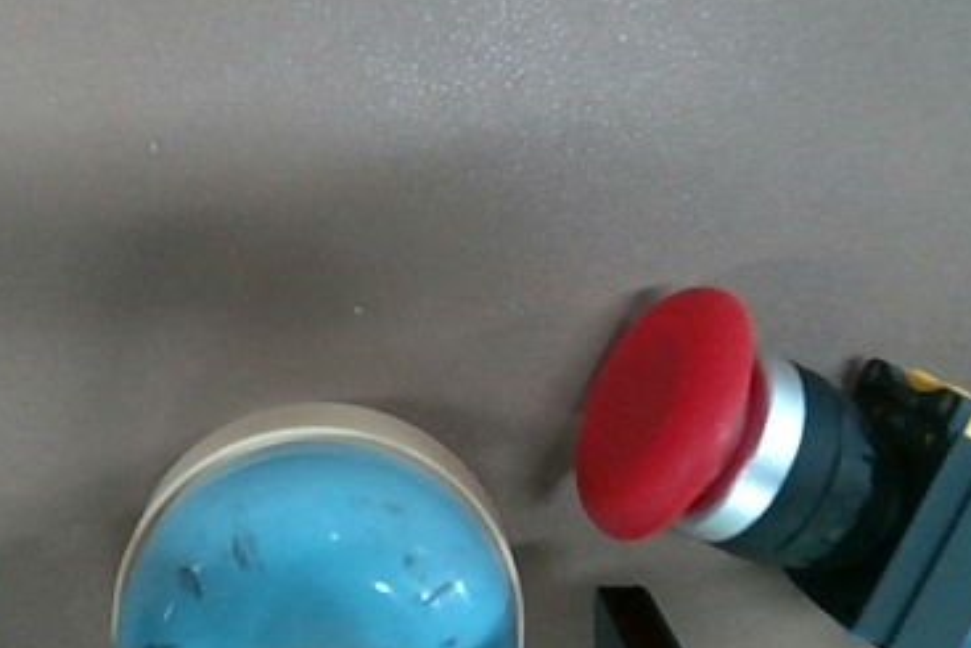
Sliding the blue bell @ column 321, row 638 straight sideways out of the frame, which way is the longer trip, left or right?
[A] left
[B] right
[B]
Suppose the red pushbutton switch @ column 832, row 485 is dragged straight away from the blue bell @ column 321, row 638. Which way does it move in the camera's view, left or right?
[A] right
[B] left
[A]
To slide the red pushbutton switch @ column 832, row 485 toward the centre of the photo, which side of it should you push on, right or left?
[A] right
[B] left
[A]
